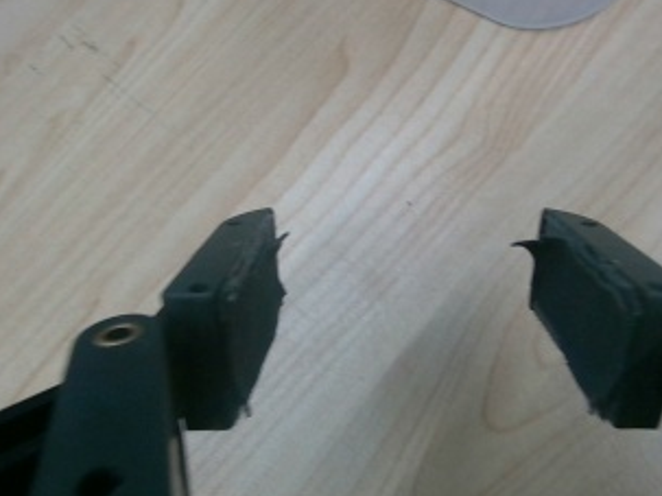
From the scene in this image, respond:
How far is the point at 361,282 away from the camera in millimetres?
148

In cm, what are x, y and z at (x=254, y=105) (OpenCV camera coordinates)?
(-2.9, -5.6, 18.9)

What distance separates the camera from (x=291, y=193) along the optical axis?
0.169 metres

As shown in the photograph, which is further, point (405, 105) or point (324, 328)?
point (405, 105)

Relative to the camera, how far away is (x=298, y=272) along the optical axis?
156mm

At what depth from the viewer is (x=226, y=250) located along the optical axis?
91 millimetres

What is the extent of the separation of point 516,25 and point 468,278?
9.7 centimetres

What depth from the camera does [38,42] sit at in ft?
0.837

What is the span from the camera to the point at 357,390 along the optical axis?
0.136 meters

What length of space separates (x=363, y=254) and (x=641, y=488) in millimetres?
95

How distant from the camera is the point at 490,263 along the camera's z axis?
137 mm

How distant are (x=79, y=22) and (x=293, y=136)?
15.3 cm

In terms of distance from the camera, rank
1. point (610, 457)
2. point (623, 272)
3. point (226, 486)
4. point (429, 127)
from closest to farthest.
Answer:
point (623, 272) < point (610, 457) < point (226, 486) < point (429, 127)

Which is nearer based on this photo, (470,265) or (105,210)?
(470,265)

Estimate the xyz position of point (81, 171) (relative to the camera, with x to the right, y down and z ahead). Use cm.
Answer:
(-10.3, -3.2, 20.6)

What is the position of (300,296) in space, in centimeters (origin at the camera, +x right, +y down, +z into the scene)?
(-0.9, 1.5, 15.3)

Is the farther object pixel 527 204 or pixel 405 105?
pixel 405 105

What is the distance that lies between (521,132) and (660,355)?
0.323 ft

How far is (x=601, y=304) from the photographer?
0.245 feet

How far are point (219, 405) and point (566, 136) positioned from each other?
12.8 centimetres

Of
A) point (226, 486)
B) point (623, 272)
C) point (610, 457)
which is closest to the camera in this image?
point (623, 272)

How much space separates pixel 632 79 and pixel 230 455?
0.170 meters

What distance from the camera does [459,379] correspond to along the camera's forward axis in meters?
0.128
